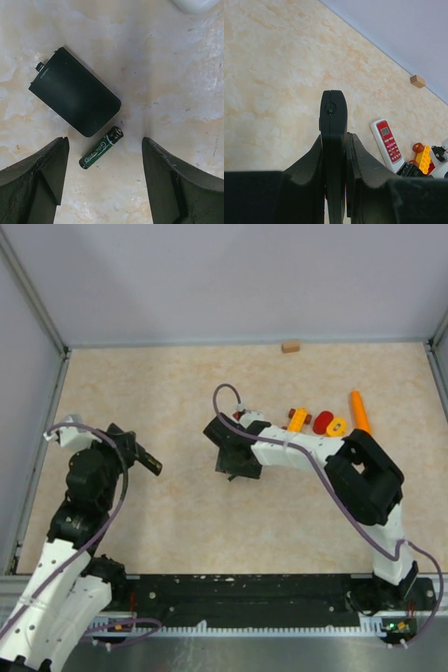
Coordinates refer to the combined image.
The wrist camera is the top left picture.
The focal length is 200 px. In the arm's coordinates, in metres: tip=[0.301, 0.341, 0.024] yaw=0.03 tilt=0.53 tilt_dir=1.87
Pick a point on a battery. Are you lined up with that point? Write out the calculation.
Battery: at (101, 148)
Where the gripper would land: (103, 141)
Offset right in the picture ≈ -0.001 m
Offset up in the picture ≈ -0.006 m
Picture right, in the arm's axes = (cos(yaw), sin(yaw)) = (cos(0.03), sin(0.03)) = (1.000, 0.030)
Picture up, in the arm's axes = (-sin(yaw), cos(yaw)) = (-0.030, 1.000)
Move = offset right * picture right + offset up * picture up = -0.001 * (1.000, 0.030) + (-0.006) * (-0.030, 1.000) = (-0.001, -0.006) m
Target = tip + move = (0.301, 0.341) + (-0.001, -0.006) = (0.300, 0.335) m
Distance to move = sqrt((-0.001)^2 + (-0.006)^2) = 0.006 m
Lined up (within 0.02 m)? 0.006 < 0.02, so yes
